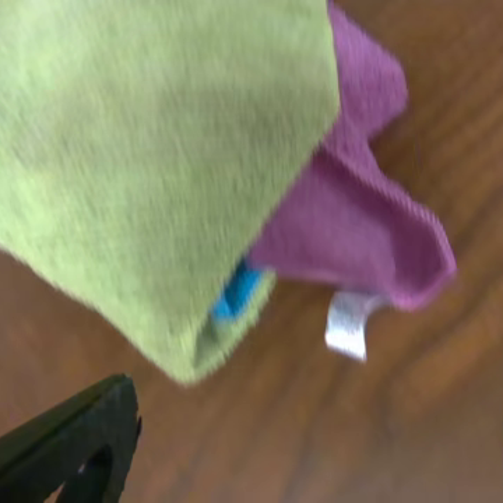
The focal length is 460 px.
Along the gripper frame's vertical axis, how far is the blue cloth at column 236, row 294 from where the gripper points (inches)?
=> 1.0 down
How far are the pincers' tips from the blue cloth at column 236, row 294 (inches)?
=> 4.0
